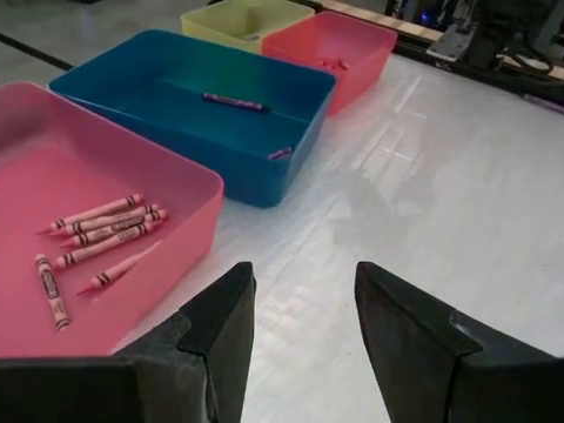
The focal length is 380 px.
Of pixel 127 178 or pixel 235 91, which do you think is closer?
pixel 127 178

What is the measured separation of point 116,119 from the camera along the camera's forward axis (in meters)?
0.357

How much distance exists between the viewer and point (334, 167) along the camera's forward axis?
1.444 feet

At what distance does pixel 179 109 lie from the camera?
19.21 inches

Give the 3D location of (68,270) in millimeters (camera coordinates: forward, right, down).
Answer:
(290, -167, 46)

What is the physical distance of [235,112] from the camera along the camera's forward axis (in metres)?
0.499

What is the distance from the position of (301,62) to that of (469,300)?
0.345 metres

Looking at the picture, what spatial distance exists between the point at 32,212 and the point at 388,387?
35.0 cm

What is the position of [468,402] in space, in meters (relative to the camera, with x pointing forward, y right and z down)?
(0.056, 0.027, 0.028)

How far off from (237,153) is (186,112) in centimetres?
18.9

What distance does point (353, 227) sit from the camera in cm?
37.3

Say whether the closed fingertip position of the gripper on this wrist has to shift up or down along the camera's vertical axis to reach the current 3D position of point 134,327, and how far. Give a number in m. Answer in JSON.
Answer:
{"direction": "down", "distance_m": 0.061}

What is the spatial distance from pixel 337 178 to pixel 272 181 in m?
0.105

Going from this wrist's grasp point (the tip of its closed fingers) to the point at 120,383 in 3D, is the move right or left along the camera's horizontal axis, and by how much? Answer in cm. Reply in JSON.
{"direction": "left", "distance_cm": 2.2}

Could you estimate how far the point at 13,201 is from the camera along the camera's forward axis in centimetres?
33.6

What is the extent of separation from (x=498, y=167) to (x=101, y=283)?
47.1 centimetres

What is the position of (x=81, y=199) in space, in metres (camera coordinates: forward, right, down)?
(0.349, -0.188, -0.012)

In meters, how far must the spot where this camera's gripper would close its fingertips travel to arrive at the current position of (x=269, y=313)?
0.192

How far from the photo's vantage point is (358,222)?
0.379 m

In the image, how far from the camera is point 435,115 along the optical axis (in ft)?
1.857

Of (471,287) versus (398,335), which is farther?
(471,287)

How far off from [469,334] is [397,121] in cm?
51.0

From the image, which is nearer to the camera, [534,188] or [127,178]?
[127,178]

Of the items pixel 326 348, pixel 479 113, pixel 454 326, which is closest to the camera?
pixel 454 326

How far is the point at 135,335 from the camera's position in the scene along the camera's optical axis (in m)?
0.264

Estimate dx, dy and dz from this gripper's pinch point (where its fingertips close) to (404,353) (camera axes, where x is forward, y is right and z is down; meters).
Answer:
(-0.034, 0.018, 0.008)

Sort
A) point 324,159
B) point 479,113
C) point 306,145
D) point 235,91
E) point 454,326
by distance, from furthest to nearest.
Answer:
point 479,113
point 235,91
point 324,159
point 306,145
point 454,326
